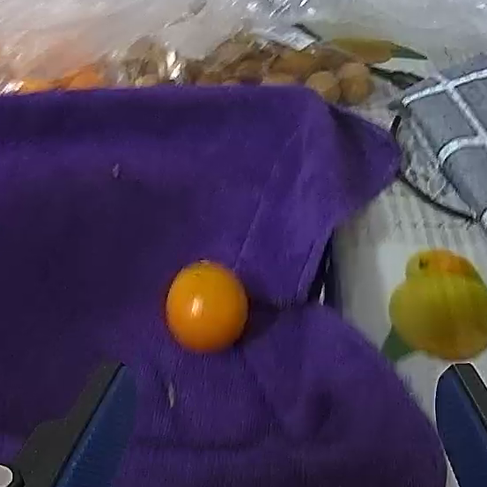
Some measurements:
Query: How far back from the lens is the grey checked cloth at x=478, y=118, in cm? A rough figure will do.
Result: About 27 centimeters
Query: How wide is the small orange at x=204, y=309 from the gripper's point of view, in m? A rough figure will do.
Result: About 0.03 meters
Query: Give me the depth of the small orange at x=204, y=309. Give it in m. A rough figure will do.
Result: About 0.20 meters
